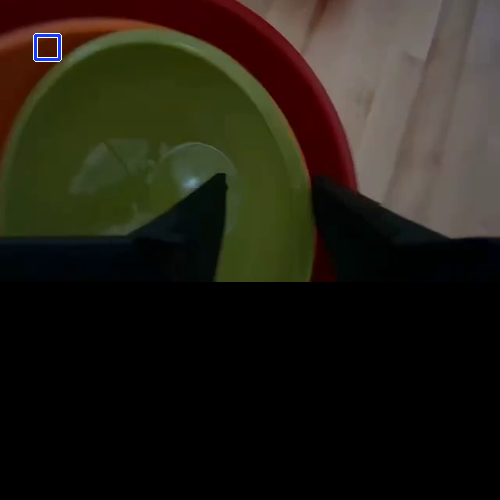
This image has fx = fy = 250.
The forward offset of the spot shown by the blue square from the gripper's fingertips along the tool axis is 5.0 cm.
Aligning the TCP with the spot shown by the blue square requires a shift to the left.
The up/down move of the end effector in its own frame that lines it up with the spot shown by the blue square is 5.8 cm up.
